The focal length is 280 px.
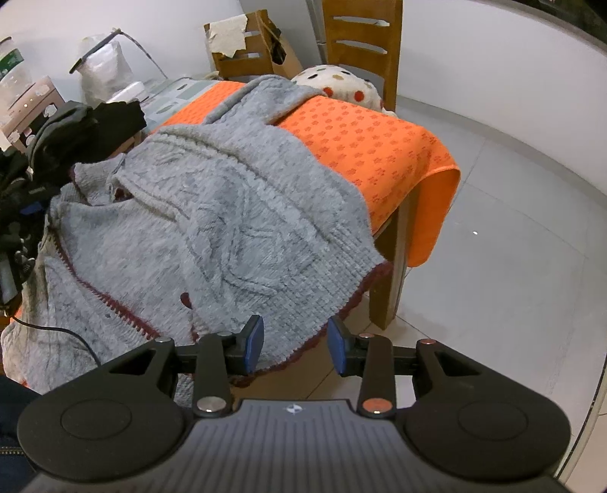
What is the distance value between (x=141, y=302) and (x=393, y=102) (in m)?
1.049

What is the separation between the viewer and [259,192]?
0.327 metres

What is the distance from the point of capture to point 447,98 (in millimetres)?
1390

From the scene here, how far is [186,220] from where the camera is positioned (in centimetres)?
31.7

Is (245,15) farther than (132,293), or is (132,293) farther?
(245,15)

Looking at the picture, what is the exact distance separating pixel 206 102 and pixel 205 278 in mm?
525

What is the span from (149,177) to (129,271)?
6.85 inches

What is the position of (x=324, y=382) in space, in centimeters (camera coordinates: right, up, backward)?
(9.9, -43.0, -86.9)

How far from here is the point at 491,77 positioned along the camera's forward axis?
1.036 metres

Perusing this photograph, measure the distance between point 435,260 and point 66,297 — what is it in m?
1.133

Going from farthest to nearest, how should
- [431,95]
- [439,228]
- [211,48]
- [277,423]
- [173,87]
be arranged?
1. [431,95]
2. [211,48]
3. [173,87]
4. [439,228]
5. [277,423]

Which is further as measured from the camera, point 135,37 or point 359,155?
point 135,37

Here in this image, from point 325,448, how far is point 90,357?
339mm

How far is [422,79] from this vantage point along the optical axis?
140.7 centimetres

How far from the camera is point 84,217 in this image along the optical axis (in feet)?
1.216

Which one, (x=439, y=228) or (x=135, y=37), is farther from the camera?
(x=135, y=37)

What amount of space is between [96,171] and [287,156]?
0.374 metres

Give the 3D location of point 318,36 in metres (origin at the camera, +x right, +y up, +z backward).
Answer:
(0.111, 1.050, -1.070)

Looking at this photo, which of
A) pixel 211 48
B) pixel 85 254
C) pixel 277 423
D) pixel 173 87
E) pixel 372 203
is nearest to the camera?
pixel 277 423

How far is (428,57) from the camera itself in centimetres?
124.2

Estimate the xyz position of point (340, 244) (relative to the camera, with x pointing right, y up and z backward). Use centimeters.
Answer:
(4.2, 0.9, -26.0)

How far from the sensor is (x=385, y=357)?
78 mm

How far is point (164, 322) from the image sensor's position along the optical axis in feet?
0.874
